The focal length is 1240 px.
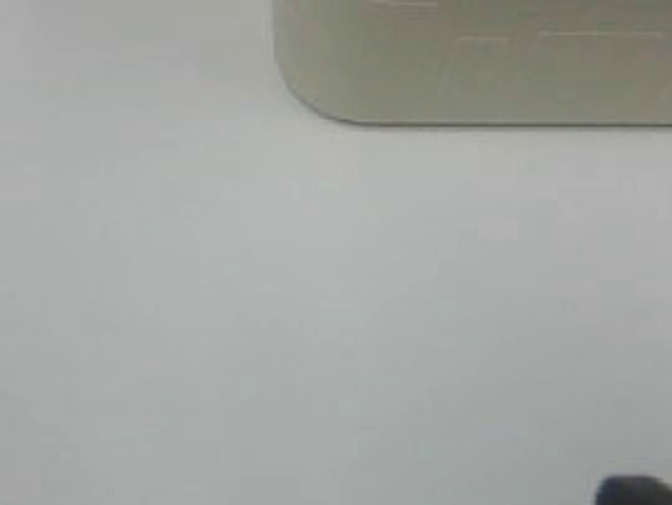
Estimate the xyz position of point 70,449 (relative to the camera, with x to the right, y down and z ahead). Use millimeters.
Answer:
(-77, 57, 356)

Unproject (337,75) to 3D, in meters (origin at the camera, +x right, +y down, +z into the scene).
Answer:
(0.000, -0.059, 0.417)

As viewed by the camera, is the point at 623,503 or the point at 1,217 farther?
the point at 1,217

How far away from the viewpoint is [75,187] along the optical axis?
16.11 inches

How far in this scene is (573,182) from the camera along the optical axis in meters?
0.43

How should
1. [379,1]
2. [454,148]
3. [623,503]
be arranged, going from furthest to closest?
[454,148]
[379,1]
[623,503]

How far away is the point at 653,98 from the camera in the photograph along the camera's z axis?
428mm

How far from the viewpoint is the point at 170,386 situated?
0.37 meters

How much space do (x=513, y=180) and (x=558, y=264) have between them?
3.6 centimetres

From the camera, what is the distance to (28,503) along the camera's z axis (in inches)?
13.59

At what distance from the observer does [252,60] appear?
449 mm

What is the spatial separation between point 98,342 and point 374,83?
0.12m

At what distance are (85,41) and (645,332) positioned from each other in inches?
8.54

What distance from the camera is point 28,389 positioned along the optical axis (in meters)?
0.36

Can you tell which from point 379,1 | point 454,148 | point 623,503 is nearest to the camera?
point 623,503

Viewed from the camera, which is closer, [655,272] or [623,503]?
[623,503]

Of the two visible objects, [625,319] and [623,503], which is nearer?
[623,503]

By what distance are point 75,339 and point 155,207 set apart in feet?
0.18

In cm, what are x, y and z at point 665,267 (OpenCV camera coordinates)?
(10.5, 0.5, 41.6)

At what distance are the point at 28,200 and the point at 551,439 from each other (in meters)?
0.18

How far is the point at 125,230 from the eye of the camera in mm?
402

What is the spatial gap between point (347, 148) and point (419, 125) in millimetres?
27

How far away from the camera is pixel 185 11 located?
0.46 m
